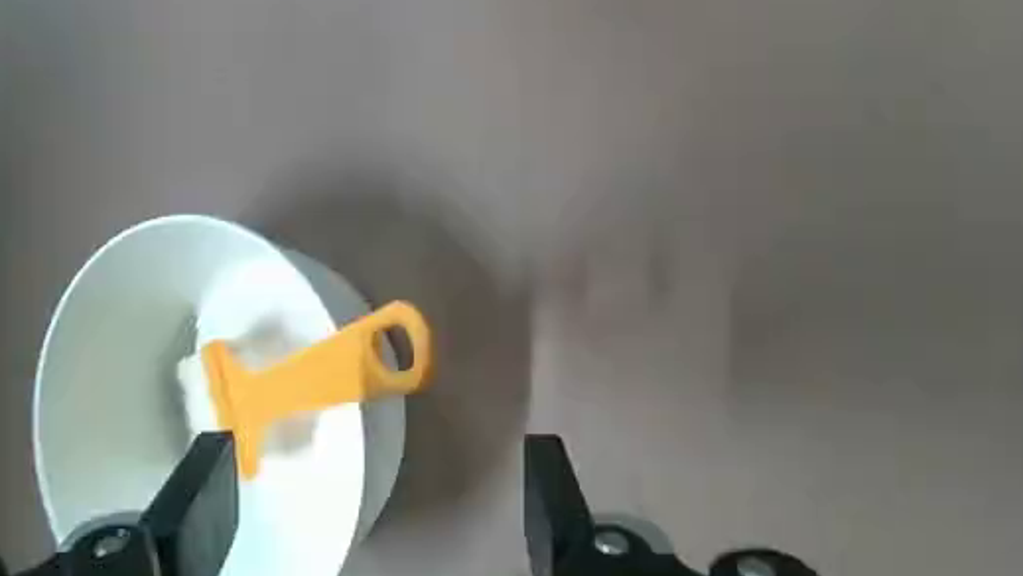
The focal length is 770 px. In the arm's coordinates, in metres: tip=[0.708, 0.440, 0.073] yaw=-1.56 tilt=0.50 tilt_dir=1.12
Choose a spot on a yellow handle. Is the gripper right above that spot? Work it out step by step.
Yellow handle: at (340, 367)
Where the gripper would land: (499, 406)
Offset right in the picture ≈ -0.020 m
Offset up in the picture ≈ 0.016 m
Picture right, in the arm's axes = (cos(yaw), sin(yaw)) = (cos(-1.56), sin(-1.56)) = (0.011, -1.000)
Picture up, in the arm's axes = (-sin(yaw), cos(yaw)) = (1.000, 0.011)
Move = offset right × picture right + offset up × picture up = -0.020 × (0.011, -1.000) + 0.016 × (1.000, 0.011) = (0.016, 0.020) m
Target = tip + move = (0.708, 0.440) + (0.016, 0.020) = (0.724, 0.460) m
Distance to move = √(0.016² + 0.020²) = 0.026 m
Lined up (within 0.02 m)? 0.026 ≥ 0.02, so no
